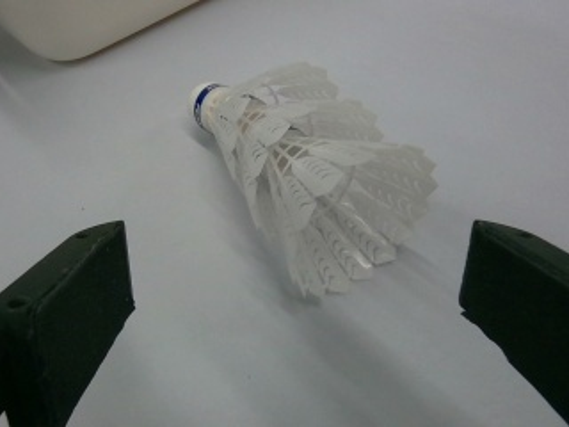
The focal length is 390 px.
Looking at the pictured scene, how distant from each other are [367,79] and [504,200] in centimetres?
10.8

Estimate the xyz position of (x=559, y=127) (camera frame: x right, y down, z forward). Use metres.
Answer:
(0.141, -0.044, 0.206)

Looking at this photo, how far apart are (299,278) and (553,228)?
0.364ft

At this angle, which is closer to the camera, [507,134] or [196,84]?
[507,134]

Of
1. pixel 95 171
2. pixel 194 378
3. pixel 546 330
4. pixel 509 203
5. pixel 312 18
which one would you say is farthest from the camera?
pixel 312 18

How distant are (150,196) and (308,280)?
0.09m

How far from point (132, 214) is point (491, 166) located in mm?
175

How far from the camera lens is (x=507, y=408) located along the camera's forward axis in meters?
0.13

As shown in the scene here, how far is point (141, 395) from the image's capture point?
0.435 ft

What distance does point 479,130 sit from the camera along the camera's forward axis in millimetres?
207

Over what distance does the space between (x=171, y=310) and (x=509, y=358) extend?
11.5cm

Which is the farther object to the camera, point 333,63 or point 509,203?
point 333,63

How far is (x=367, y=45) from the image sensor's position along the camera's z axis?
26.0 centimetres

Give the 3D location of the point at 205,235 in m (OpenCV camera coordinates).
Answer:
(-0.036, 0.010, 0.173)

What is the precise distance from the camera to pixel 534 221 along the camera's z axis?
172 millimetres

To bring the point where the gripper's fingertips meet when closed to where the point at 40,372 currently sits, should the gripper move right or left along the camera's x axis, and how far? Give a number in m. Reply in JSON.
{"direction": "left", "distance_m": 0.041}

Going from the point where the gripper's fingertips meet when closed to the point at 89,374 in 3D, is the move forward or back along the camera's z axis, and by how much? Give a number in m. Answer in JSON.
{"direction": "back", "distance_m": 0.040}

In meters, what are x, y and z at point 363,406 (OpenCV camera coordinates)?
(0.026, 0.064, 0.130)

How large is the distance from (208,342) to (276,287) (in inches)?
1.33

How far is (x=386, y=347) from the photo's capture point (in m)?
0.14

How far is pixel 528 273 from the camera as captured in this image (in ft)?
0.26

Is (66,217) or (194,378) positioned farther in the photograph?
(66,217)

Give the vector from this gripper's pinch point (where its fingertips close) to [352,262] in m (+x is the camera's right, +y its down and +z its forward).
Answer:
(0.026, 0.014, 0.049)

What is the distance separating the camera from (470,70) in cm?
23.9

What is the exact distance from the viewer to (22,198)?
0.622 ft

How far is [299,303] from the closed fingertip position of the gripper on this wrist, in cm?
4.9

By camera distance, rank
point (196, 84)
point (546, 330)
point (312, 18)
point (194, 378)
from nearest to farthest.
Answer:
point (546, 330)
point (194, 378)
point (196, 84)
point (312, 18)
